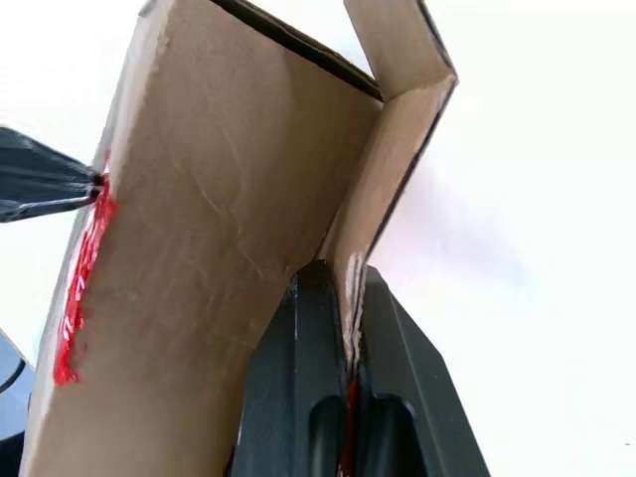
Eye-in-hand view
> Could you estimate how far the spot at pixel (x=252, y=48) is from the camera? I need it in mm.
81 millimetres
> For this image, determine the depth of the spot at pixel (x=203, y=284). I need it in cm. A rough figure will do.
9 centimetres
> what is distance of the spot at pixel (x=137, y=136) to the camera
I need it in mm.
77 millimetres
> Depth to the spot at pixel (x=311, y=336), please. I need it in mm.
63 millimetres
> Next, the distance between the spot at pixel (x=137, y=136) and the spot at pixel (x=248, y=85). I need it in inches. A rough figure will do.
1 inch
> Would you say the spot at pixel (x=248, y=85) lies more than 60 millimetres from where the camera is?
yes
